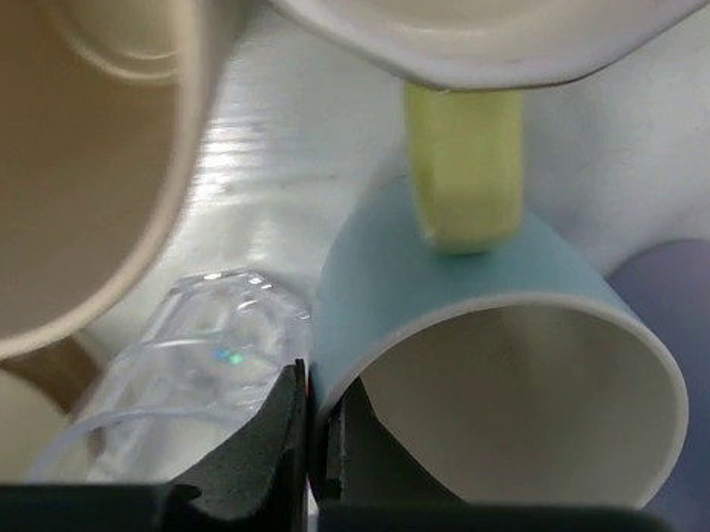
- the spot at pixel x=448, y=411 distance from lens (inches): 7.1
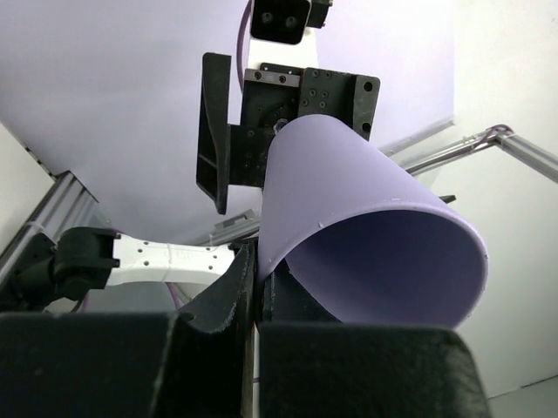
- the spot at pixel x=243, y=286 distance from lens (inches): 3.8
